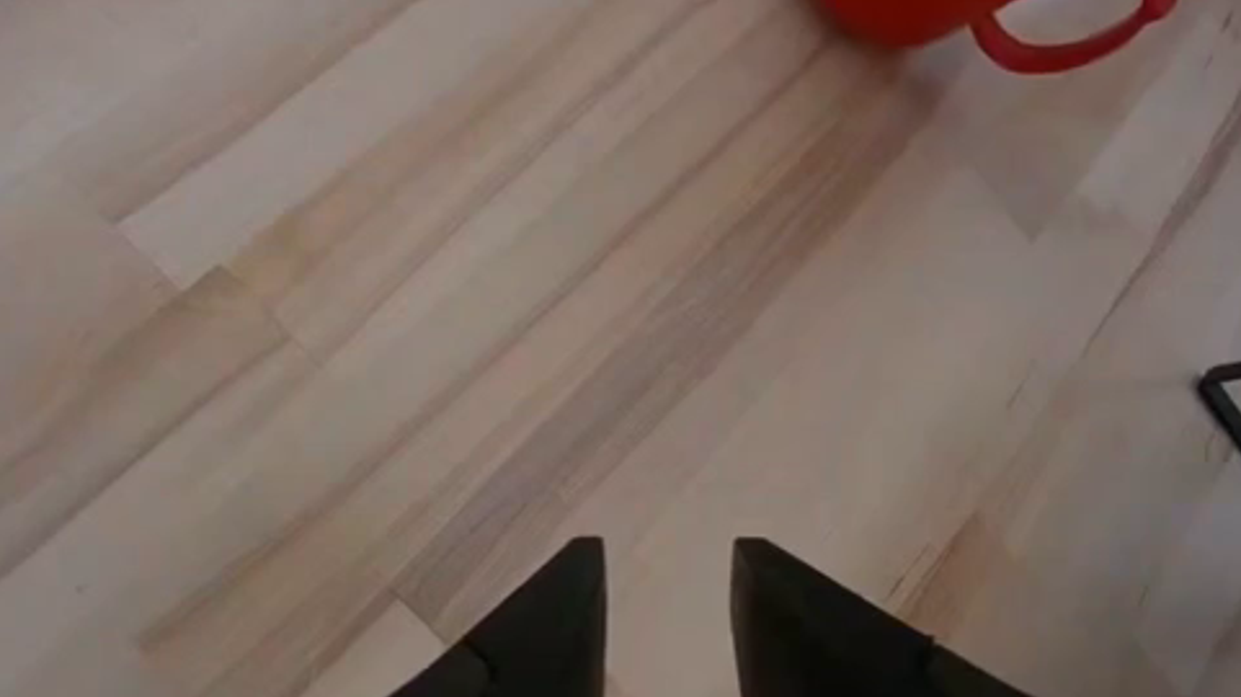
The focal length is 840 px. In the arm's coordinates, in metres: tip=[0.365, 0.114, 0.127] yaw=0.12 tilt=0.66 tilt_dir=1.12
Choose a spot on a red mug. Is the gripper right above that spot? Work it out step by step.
Red mug: pixel (899, 6)
Where the gripper would land: (450, 595)
Gap right in the picture ≈ 0.144 m
Gap up in the picture ≈ 0.202 m
Picture right, in the arm's axes = (cos(yaw), sin(yaw)) = (cos(0.12), sin(0.12)) = (0.993, 0.120)
Picture up, in the arm's axes = (-sin(yaw), cos(yaw)) = (-0.120, 0.993)
Move = gap right × picture right + gap up × picture up = 0.144 × (0.993, 0.120) + 0.202 × (-0.120, 0.993) = (0.119, 0.218) m
New position = tip + move = (0.365, 0.114) + (0.119, 0.218) = (0.484, 0.332) m
Length of the move = √(0.119² + 0.218²) = 0.248 m
Lined up (within 0.02 m)? 0.248 ≥ 0.02, so no
